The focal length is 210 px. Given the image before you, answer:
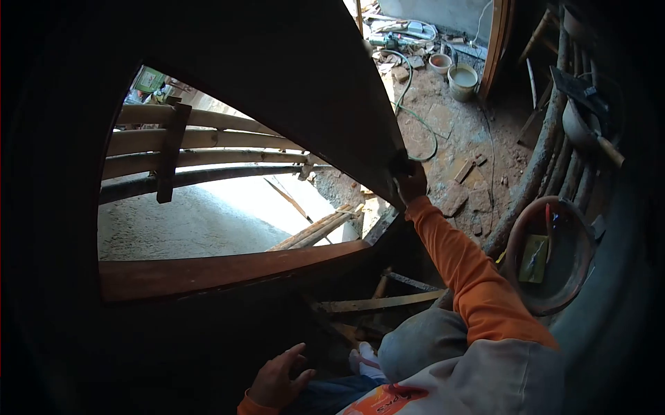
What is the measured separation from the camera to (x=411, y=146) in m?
2.039

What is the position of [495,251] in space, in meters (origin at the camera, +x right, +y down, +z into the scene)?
(0.419, 0.101, 0.436)

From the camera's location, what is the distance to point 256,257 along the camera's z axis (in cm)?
57.8

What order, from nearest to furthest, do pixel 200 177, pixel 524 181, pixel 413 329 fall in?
pixel 413 329 → pixel 524 181 → pixel 200 177

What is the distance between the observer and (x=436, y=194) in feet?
6.242

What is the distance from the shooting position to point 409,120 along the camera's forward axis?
203.1 centimetres

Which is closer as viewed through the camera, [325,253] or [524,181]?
[524,181]

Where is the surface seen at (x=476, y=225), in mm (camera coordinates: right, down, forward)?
(1351, 116, 1713)

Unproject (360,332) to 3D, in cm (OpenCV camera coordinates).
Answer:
(9.2, 45.3, 71.1)

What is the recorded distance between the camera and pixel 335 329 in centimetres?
66.9

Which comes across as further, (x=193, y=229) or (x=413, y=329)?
(x=193, y=229)

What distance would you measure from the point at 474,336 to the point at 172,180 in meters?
0.688

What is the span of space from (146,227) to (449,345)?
1172mm

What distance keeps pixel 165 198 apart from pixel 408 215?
625mm

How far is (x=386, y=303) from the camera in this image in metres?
0.826

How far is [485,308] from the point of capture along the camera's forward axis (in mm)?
212

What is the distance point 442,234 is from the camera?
1.236 ft

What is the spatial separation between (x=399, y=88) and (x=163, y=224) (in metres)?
2.597

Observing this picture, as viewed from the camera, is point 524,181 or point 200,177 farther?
point 200,177

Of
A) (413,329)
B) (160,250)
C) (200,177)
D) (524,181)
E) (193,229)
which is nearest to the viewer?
(413,329)

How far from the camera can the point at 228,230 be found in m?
1.248

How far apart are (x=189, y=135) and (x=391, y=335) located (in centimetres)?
61.3

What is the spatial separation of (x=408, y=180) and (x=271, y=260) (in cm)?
44.3
